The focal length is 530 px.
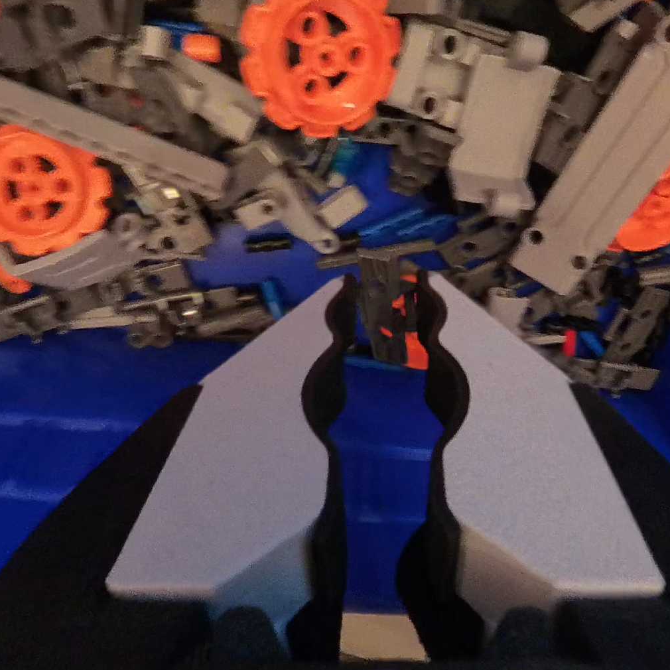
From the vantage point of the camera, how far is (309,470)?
79 millimetres

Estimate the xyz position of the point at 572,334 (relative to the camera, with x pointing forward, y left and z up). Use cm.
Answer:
(20.6, -9.7, 0.0)

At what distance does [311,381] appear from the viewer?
3.79 inches

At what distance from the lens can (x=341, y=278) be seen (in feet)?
0.43

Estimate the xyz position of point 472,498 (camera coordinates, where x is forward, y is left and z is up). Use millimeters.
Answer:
(72, -19, -23)

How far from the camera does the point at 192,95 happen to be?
15.5 cm

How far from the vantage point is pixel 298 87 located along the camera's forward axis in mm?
139

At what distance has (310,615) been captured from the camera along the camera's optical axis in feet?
0.41

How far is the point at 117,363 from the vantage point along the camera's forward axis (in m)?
0.20

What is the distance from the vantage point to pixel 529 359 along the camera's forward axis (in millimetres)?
97

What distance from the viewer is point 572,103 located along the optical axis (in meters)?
0.14

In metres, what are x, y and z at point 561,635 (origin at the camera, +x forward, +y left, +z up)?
(0.059, -0.027, -0.035)
